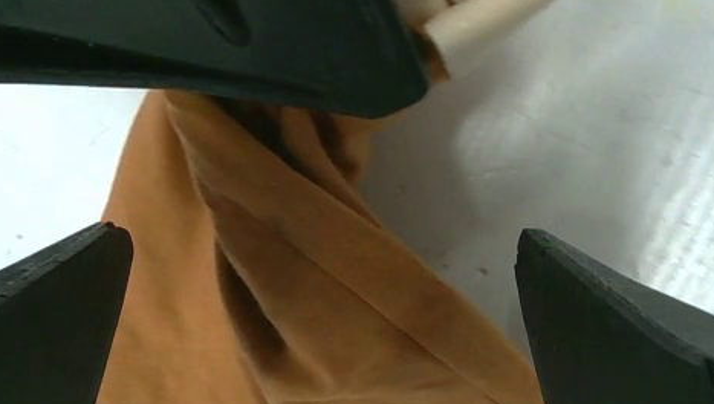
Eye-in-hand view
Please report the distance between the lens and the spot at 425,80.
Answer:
About 4.3 in from the camera.
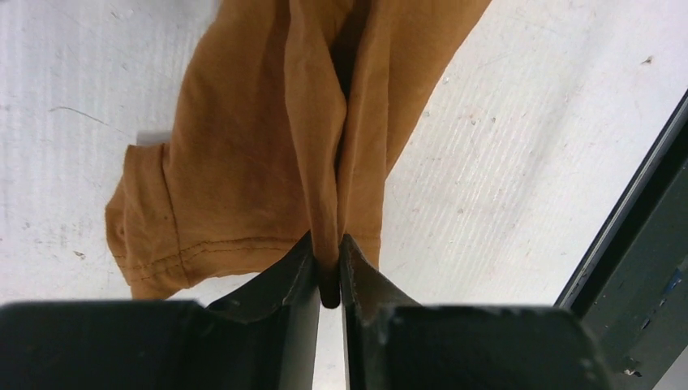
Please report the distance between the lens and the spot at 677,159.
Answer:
About 8.6 in from the camera.
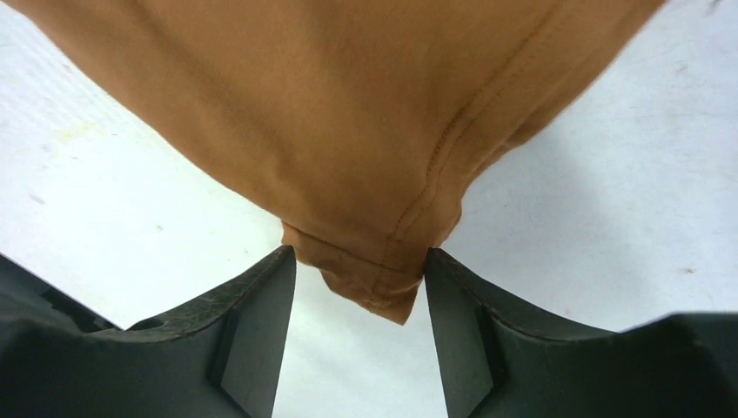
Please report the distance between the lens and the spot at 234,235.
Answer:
About 7.0 in from the camera.
